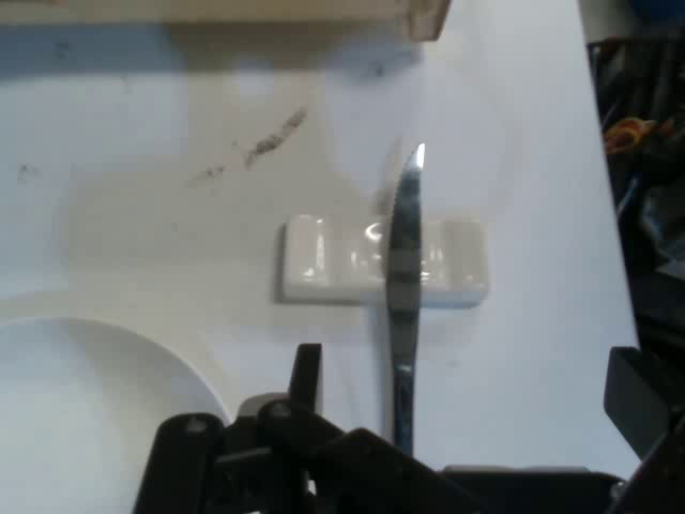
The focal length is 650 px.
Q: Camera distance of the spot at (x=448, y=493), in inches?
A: 3.9 inches
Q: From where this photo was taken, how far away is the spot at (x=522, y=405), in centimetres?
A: 32.6 centimetres
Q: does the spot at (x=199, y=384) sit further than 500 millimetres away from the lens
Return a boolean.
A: false
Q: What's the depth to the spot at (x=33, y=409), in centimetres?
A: 30.6 centimetres
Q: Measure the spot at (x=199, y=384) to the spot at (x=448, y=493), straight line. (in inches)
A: 8.2 inches
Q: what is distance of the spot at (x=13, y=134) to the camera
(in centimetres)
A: 35.0 centimetres
